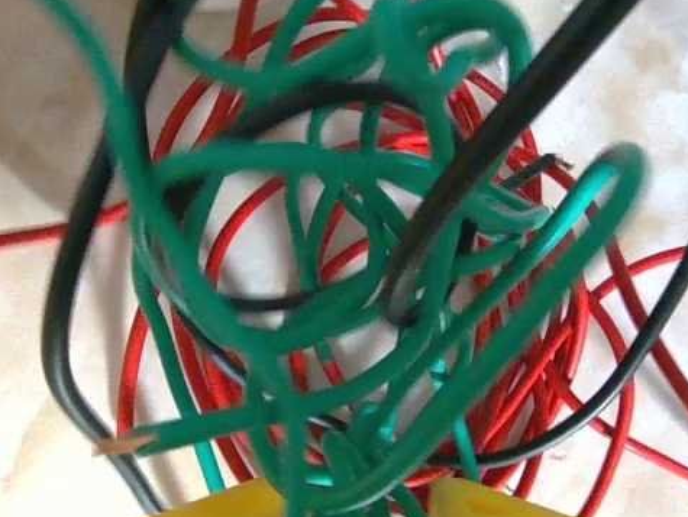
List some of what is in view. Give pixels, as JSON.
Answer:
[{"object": "cables", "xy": [370, 278]}]

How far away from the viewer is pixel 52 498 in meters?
0.11

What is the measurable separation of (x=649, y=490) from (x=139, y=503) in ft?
0.44

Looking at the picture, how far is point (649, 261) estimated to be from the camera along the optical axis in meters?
0.17

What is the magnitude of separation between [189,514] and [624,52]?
0.20 m

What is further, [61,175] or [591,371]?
[591,371]

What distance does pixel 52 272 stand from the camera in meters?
0.12

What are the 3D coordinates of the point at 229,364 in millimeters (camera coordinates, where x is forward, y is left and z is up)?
(117, 24, -22)

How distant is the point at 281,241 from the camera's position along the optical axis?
13.8cm

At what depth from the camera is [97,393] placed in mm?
116

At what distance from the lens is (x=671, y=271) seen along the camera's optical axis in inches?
6.92

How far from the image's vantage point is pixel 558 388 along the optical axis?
13.9cm

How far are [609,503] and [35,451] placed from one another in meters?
0.14

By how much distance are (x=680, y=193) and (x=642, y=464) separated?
9.0 centimetres

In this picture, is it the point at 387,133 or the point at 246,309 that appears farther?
the point at 387,133

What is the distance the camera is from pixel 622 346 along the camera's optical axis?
15.9 centimetres

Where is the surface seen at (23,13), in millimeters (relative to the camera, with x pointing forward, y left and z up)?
(132, 71, 55)

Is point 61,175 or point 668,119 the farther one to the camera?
point 668,119
